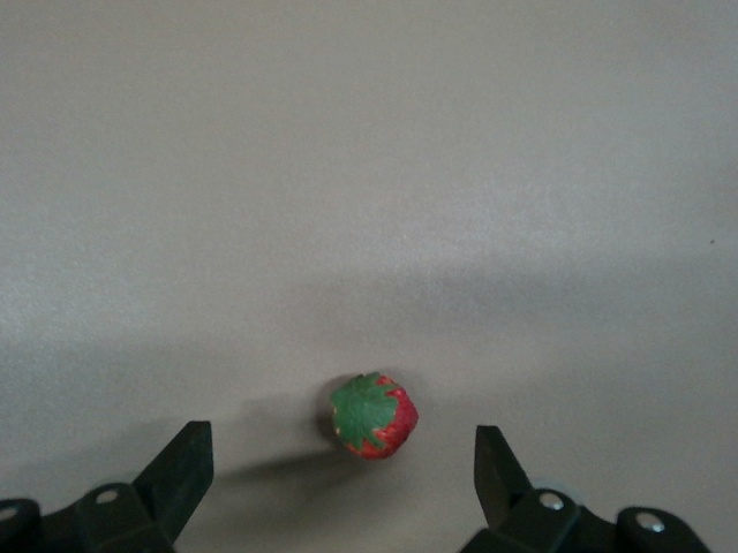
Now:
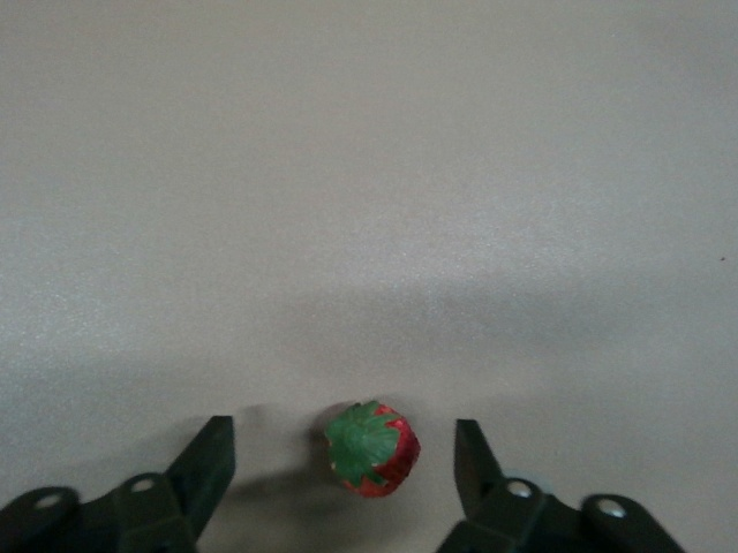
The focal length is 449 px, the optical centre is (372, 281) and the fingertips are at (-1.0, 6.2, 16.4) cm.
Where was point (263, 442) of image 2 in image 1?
[272, 412]
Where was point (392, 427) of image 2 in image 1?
[392, 396]
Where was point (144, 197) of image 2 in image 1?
[161, 183]
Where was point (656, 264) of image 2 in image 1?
[647, 246]
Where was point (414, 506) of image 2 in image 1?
[412, 469]
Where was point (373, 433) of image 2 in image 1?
[374, 401]
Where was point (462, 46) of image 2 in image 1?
[463, 34]
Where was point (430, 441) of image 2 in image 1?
[428, 411]
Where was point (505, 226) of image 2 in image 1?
[501, 210]
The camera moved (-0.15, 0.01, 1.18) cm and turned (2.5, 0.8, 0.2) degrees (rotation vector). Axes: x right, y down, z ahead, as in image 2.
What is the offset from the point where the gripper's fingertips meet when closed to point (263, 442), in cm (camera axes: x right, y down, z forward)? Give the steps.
In image 1: (272, 412)
Lens distortion: small
Without the rotation = (272, 412) rotated by (-2.5, -0.8, -0.2) degrees = (264, 434)
Parallax in y = 434 - 442 = -8 px, too small to triangulate
Depth by eye ≈ 16.3 cm
Right of the camera = (x - centre x) × depth / focal length = (263 - 372) × 16.3 / 449 = -4.0 cm
Down from the camera = (y - centre y) × depth / focal length = (442 - 281) × 16.3 / 449 = 5.8 cm
From the fingertips = (right, down, depth) - fingertips = (-4.0, 5.8, 16.3) - (-1.0, 6.2, 16.4) = (-3.0, -0.4, -0.1) cm
Is that point where the fingertips would close? maybe
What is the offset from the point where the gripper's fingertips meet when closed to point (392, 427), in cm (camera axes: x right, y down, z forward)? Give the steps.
In image 1: (392, 396)
Lens distortion: small
Without the rotation = (392, 396) rotated by (-2.5, -0.8, -0.2) degrees = (386, 417)
Parallax in y = 417 - 427 = -10 px
Pixels from centre = 417 - 281 = 136 px
Depth = (focal length × move down - pixels from centre × move ahead) / parallax = (449 × 0.01 - 136 × 1.18) / (-10) = (4.49 - 160.48) / (-10) = -155.99 / (-10) = 15.6 cm
Right of the camera = (x - centre x) × depth / focal length = (392 - 372) × 15.6 / 449 = 0.7 cm
Down from the camera = (y - centre y) × depth / focal length = (427 - 281) × 15.6 / 449 = 5.1 cm
From the fingertips = (right, down, depth) - fingertips = (0.7, 5.1, 15.6) - (-1.0, 6.2, 16.4) = (1.7, -1.1, -0.8) cm
Is that point where the fingertips would close? maybe
